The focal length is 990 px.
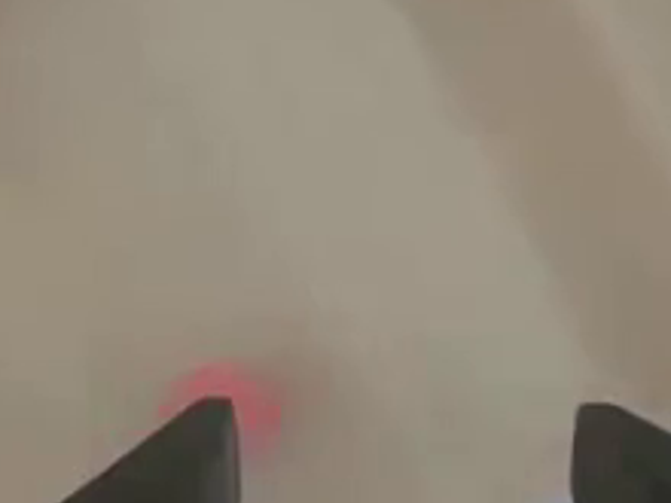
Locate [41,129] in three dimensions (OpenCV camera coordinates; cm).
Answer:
(-9.2, -3.8, 30.8)

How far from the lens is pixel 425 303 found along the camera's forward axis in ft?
0.986

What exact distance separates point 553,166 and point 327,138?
70 millimetres

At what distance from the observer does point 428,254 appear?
302 millimetres

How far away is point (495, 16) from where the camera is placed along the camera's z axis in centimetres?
31.2

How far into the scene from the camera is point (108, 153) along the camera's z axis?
307 mm

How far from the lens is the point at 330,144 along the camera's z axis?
307 millimetres

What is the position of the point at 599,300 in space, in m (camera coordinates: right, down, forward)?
(0.080, 0.015, 0.301)

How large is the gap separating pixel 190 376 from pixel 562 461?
4.55 inches

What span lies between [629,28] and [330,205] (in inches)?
4.29

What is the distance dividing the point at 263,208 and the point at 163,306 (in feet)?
0.141

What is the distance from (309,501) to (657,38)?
17.9 cm

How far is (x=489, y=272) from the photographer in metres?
0.302

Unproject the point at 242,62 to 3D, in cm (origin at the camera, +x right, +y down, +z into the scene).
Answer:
(-2.9, -5.9, 31.0)

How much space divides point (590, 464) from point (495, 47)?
8.97 inches

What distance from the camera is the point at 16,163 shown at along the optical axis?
30.6 centimetres

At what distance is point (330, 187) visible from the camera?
0.305 meters

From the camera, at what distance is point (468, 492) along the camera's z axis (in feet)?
0.965
